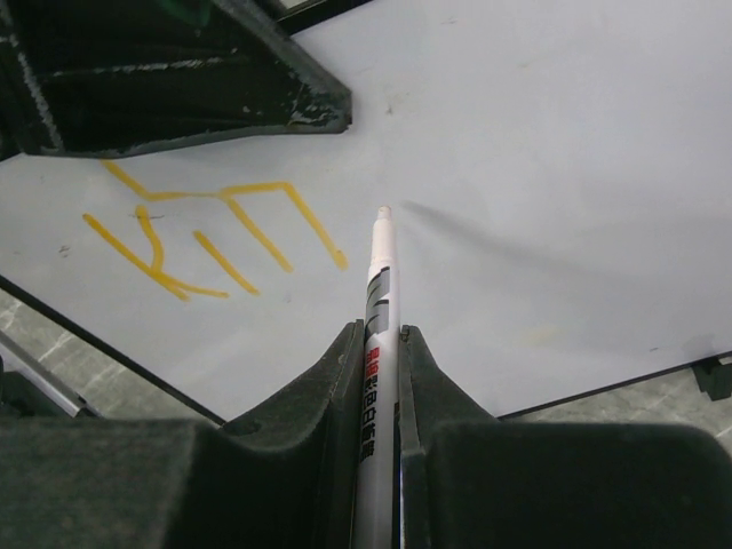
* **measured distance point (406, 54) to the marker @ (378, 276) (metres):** 0.068
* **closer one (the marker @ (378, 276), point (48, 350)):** marker @ (378, 276)
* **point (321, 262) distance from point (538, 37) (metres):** 0.118
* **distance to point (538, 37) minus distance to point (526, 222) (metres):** -0.060
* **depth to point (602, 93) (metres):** 0.162
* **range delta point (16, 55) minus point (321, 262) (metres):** -0.097
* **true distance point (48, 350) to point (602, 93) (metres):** 0.500
